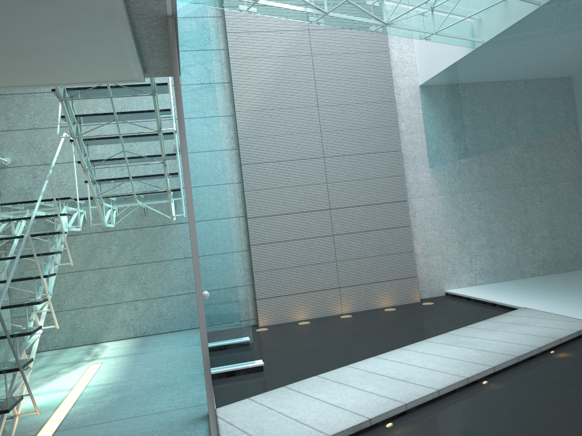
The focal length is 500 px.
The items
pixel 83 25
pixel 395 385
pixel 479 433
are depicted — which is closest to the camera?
pixel 83 25

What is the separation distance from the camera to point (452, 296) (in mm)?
6211

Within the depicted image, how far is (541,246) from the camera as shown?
671 centimetres

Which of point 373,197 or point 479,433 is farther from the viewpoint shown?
point 373,197

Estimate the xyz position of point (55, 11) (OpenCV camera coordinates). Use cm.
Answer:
(-93, -75, 199)

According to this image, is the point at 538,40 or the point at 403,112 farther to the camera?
the point at 403,112

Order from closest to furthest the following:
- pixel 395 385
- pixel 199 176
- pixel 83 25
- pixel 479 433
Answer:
pixel 83 25 < pixel 479 433 < pixel 395 385 < pixel 199 176

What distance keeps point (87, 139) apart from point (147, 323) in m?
2.40

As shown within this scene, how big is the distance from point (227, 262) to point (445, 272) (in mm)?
3484

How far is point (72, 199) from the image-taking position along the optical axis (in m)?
4.62

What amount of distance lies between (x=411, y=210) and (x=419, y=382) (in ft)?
11.5

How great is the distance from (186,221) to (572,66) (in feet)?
13.4

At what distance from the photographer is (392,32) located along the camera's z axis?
4.55 meters

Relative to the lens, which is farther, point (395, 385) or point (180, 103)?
point (395, 385)

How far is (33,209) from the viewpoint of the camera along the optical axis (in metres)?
5.11

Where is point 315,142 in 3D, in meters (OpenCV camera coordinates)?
(0.29, -0.69, 5.99)

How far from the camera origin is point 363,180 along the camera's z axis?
6.08 metres

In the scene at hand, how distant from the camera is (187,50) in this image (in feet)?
13.3

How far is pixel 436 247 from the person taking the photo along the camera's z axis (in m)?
6.41

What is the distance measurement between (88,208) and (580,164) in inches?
251

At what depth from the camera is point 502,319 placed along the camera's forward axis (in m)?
4.48

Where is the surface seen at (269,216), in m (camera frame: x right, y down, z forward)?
(-0.25, 0.19, 5.83)

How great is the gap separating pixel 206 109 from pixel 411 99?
3.35 meters
